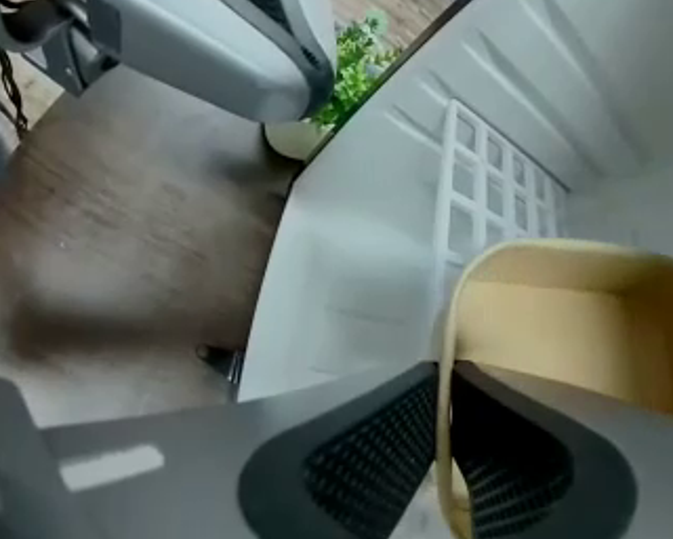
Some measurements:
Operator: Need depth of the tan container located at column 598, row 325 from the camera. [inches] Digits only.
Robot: 5.0
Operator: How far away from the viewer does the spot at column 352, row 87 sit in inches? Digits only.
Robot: 11.5
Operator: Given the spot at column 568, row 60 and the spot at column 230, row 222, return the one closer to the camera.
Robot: spot at column 568, row 60
